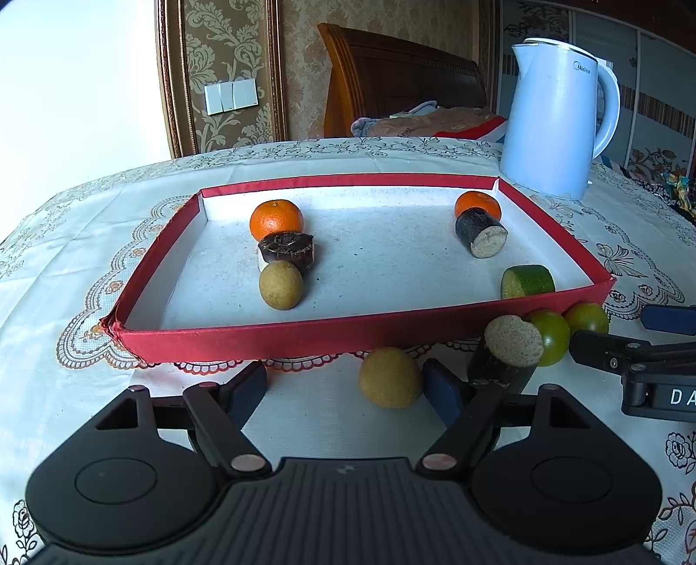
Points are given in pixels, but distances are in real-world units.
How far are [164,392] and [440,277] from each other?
193mm

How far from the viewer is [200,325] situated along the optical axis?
192mm

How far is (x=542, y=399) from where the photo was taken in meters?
0.080

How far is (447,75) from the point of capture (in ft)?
5.335

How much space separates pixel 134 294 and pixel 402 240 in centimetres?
20.7

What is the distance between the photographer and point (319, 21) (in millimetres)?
924

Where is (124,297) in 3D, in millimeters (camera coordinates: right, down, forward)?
(-132, 5, 164)

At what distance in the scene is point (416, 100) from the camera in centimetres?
141.2

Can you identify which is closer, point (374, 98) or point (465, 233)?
point (465, 233)

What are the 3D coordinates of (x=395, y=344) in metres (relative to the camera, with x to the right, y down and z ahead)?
(0.027, 0.030, 0.171)

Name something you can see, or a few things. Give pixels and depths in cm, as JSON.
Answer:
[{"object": "red cardboard tray", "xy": [270, 343], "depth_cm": 15.7}, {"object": "green-skinned chunk", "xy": [527, 281], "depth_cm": 17.4}, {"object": "desk", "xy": [78, 244], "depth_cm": 29.0}]

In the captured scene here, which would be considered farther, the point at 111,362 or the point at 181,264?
the point at 181,264

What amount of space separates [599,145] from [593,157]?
0.027 meters

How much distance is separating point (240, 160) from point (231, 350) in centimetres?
42.9

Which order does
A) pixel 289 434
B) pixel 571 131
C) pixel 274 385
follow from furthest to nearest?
1. pixel 571 131
2. pixel 274 385
3. pixel 289 434

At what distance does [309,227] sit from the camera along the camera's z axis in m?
0.284

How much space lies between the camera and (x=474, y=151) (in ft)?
1.753

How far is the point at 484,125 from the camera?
139.3cm
